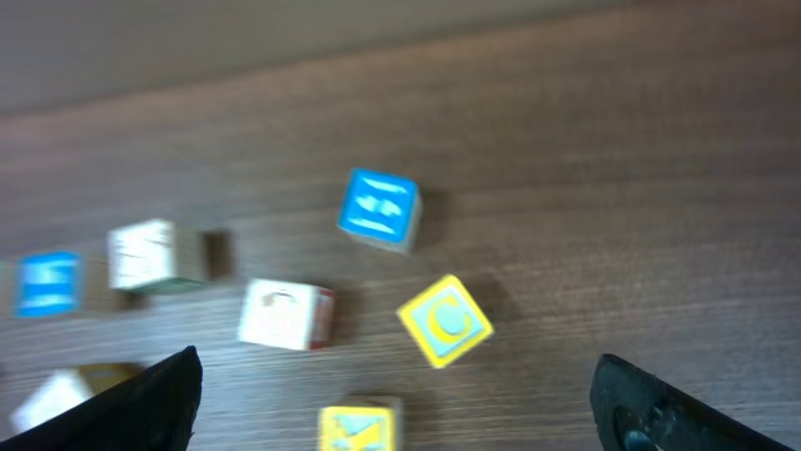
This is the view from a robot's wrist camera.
### If you convert top-origin pixel y to y-up coordinates using y' = height - y, which has the larger y', the blue cube at column 382, row 206 or the yellow cube at column 443, row 318?
the blue cube

### Consider two statements: the wooden cube at column 288, row 311 is to the right of the yellow cube at column 443, row 318, and the wooden cube at column 288, row 311 is to the left of the yellow cube at column 443, row 318. Which statement holds, the second claim or the first claim?
the second claim

### Which way, leftward or rightward in the camera's view, must the yellow cube at column 443, row 318 be slid to knock into the wooden cube at column 288, row 311?
leftward

